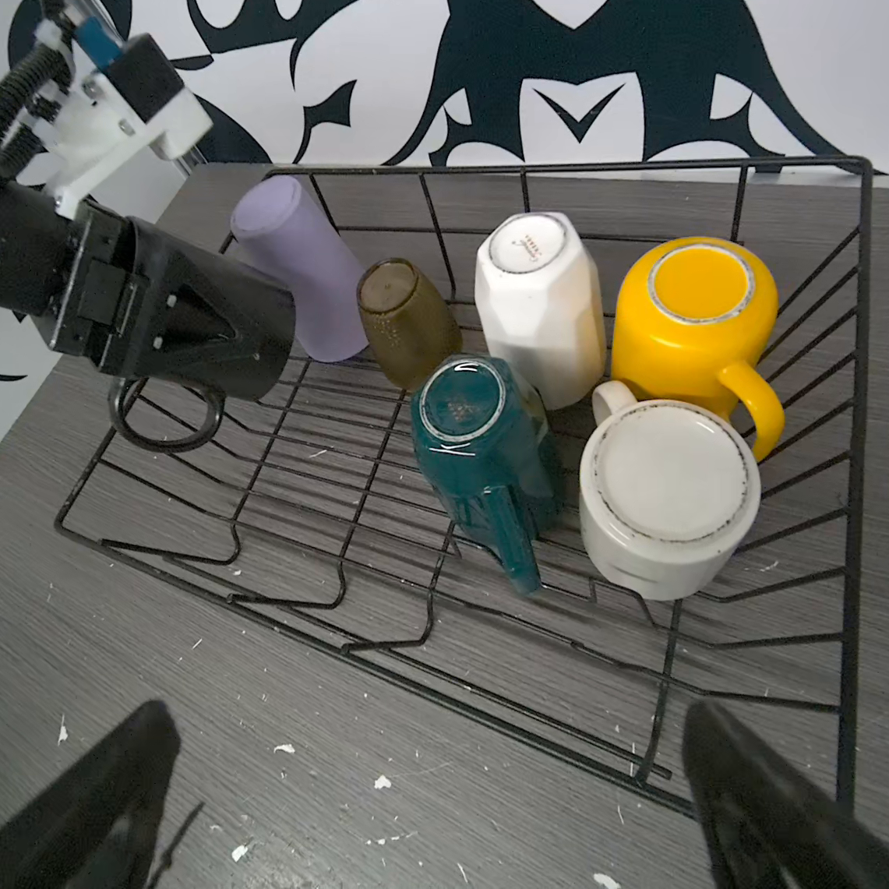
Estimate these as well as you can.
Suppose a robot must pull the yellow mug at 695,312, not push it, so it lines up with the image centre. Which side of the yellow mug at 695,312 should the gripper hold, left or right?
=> left
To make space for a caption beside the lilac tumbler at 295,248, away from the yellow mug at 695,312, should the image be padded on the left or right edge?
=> left
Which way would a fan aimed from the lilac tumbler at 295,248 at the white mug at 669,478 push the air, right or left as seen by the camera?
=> right
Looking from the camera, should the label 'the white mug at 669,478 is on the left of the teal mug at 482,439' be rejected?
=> yes
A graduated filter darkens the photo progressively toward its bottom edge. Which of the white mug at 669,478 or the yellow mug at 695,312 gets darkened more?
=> the white mug
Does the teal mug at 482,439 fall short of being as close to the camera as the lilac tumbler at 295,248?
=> no
